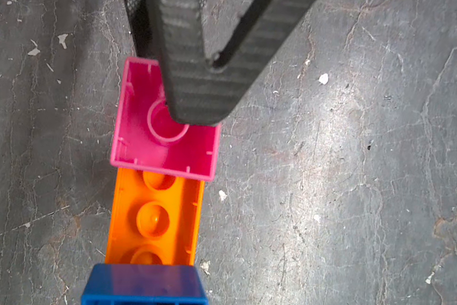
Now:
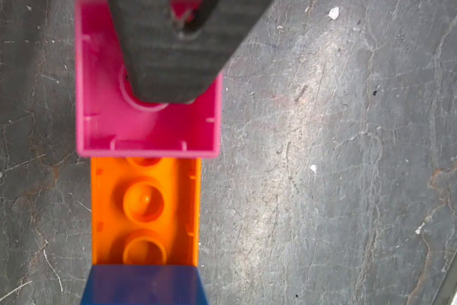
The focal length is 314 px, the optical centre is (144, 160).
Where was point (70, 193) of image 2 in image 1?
[90, 241]
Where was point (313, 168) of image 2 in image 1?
[317, 218]
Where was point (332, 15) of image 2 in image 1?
[322, 80]
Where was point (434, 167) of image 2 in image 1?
[436, 216]
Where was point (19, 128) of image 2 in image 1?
[47, 182]
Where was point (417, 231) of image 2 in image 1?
[427, 281]
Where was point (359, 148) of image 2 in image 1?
[359, 199]
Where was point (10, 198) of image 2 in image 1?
[36, 246]
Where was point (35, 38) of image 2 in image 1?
[63, 106]
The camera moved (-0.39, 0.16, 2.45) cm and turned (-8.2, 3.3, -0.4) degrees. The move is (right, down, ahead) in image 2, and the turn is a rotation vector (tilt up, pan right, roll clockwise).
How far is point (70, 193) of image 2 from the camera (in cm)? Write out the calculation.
Same point in image 1: (90, 241)
Lens distortion: small, but non-square pixels can throw off triangulation
Estimated depth: about 22.2 cm
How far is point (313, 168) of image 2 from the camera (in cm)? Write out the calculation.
Same point in image 1: (317, 218)
Lens distortion: small
Corrected for the turn = (317, 218) rotated by (8.2, -3.3, 0.4) degrees = (291, 172)
Shift in x = 291 - 313 = -22 px
Pixels from centre = 291 - 144 = 147 px
Depth = (focal length * move right - pixels from centre * move ahead) / shift = (314 * (-0.39) - 147 * 2.45) / (-22) = (-122.46 - 360.15) / (-22) = -482.61 / (-22) = 21.9 cm
